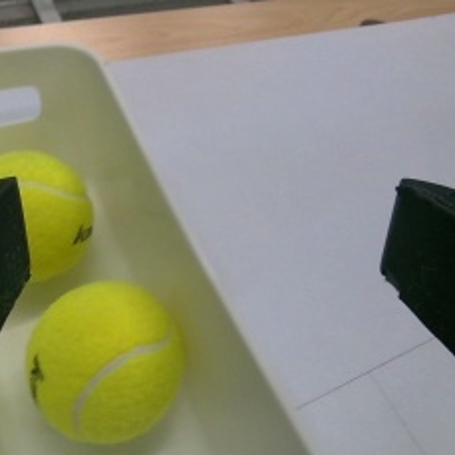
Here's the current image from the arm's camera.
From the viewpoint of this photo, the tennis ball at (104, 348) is 6.6 in away.
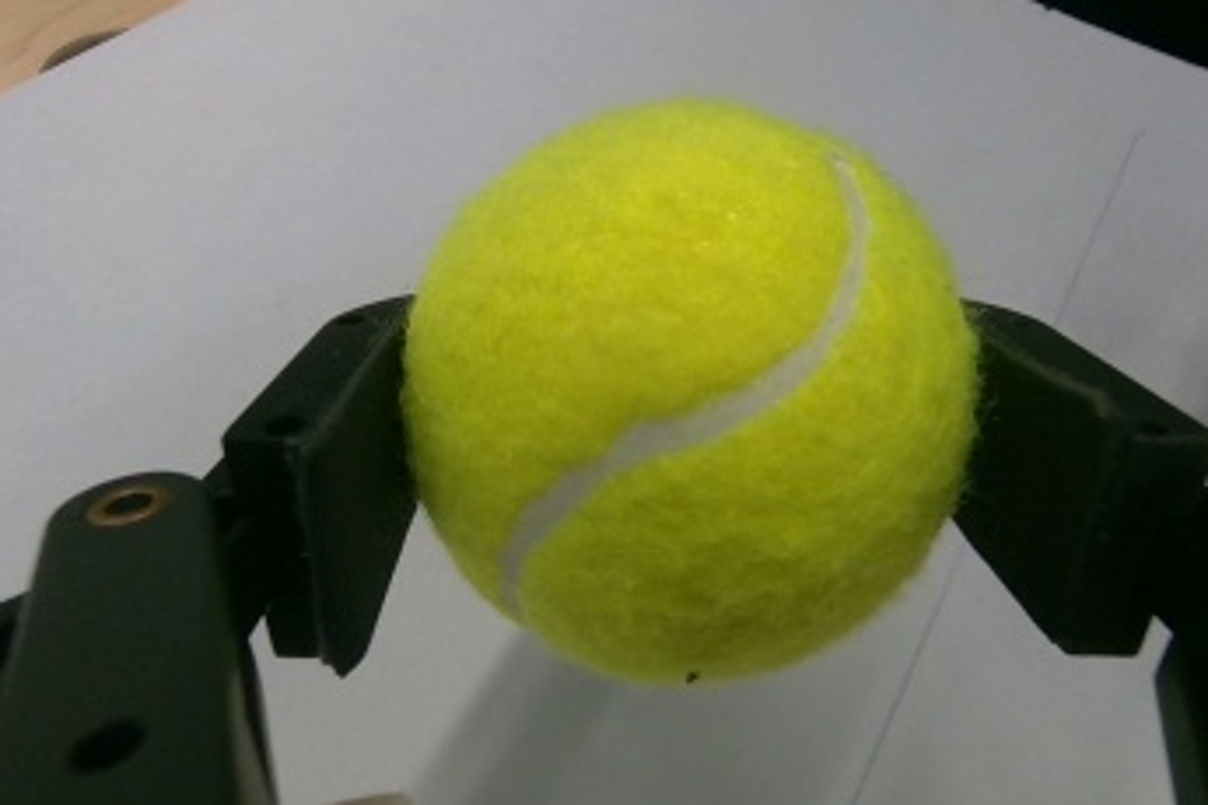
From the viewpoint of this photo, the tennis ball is 2.9 in away.
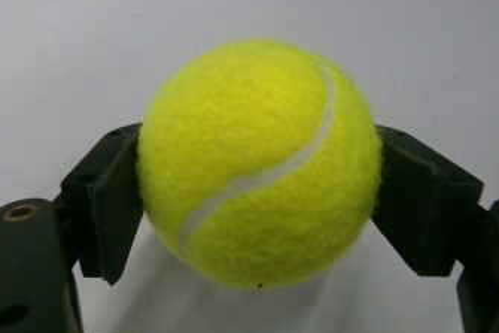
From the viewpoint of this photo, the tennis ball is 2.9 in away.
